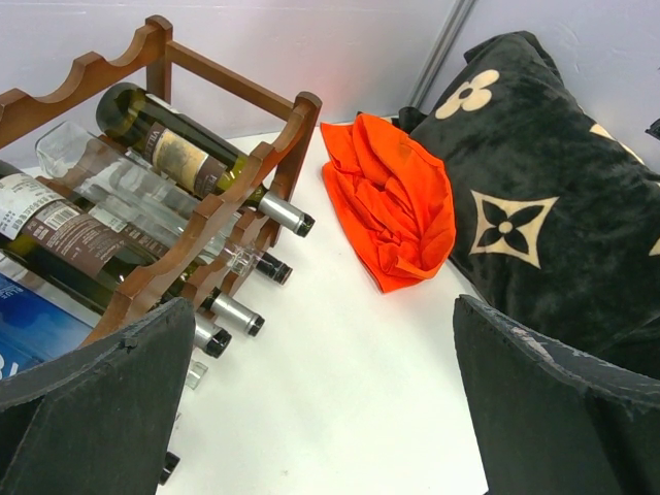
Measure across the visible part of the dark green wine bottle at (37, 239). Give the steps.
Real span ≈ 7.1 cm
Edge pixels: (22, 264), (64, 198)
Span in the image = sqrt((64 - 22)^2 + (264 - 198)^2) = 78 px
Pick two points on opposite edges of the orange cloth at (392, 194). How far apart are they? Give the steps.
Real span ≈ 19.6 cm
Edge pixels: (337, 214), (446, 176)
Span in the image = sqrt((446 - 337)^2 + (214 - 176)^2) = 115 px
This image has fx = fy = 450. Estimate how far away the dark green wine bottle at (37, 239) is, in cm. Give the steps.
Depth = focal length * real span / span in the image = 450 * 7.1 / 78 = 41.0 cm
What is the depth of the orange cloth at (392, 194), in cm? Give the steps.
Depth = focal length * real span / span in the image = 450 * 19.6 / 115 = 76.7 cm
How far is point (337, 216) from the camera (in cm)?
78.7
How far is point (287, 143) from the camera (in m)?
0.49
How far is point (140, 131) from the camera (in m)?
0.53
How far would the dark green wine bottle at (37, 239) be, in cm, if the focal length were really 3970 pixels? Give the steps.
Depth = focal length * real span / span in the image = 3970 * 7.1 / 78 = 361.4 cm
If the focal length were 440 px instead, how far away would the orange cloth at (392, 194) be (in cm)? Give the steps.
Depth = focal length * real span / span in the image = 440 * 19.6 / 115 = 75.0 cm
